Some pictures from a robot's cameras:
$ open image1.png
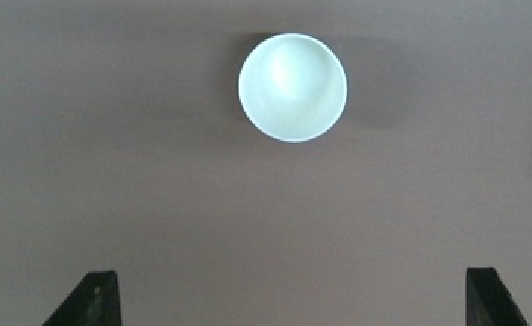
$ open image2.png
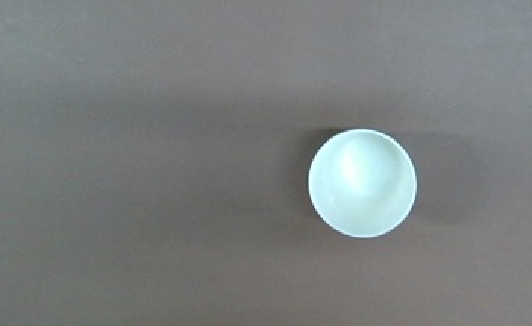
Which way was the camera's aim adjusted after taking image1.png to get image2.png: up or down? Up.
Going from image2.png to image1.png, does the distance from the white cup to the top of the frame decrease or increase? Decrease.
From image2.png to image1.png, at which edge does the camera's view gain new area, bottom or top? Bottom.
